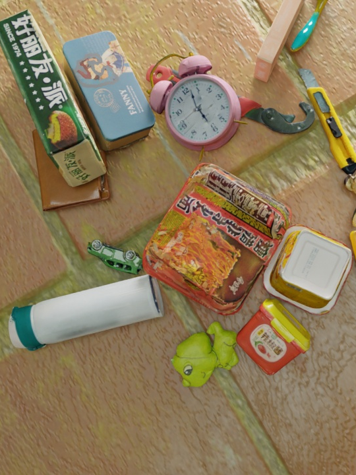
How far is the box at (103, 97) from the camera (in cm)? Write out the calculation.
Endpoints: (83, 36), (133, 142)
Real size ~ 17.9 cm
Size in the image = sqrt((133 - 83)**2 + (142 - 36)**2) = 117 px
Focal length ~ 600 px
Depth = focal length * real size / size in the image = 600 * 17.9 / 117 = 91.8 cm
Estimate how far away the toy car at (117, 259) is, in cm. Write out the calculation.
Endpoints: (87, 249), (142, 265)
Real size ~ 8.6 cm
Size in the image = sqrt((142 - 87)**2 + (265 - 249)**2) = 57 px
Depth = focal length * real size / size in the image = 600 * 8.6 / 57 = 90.5 cm
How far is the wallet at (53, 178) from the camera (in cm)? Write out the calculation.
Endpoints: (35, 130), (47, 210)
Real size ~ 12.6 cm
Size in the image = sqrt((47 - 35)**2 + (210 - 130)**2) = 81 px
Depth = focal length * real size / size in the image = 600 * 12.6 / 81 = 93.3 cm
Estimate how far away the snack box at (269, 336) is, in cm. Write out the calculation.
Endpoints: (260, 304), (307, 350)
Real size ~ 9.5 cm
Size in the image = sqrt((307 - 260)**2 + (350 - 304)**2) = 66 px
Depth = focal length * real size / size in the image = 600 * 9.5 / 66 = 86.4 cm
